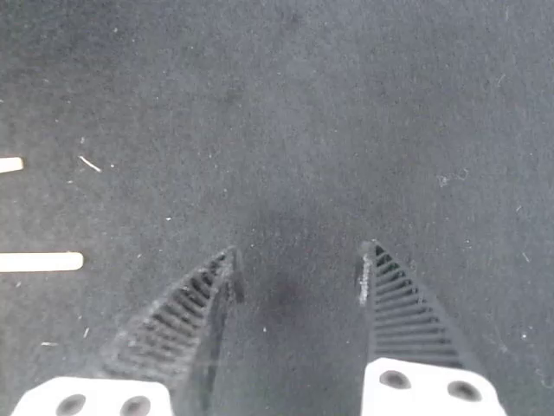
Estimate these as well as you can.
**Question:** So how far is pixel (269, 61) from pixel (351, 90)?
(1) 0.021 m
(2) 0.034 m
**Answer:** 2

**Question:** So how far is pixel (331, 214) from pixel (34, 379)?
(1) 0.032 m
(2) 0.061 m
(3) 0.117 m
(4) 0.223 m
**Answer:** 3

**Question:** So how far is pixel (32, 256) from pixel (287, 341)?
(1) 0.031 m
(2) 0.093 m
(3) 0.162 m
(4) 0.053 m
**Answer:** 2

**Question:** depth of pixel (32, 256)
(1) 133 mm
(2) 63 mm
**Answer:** 1

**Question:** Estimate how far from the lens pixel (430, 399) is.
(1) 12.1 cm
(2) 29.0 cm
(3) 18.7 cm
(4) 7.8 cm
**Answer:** 4

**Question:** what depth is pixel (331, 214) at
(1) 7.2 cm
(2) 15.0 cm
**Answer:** 2

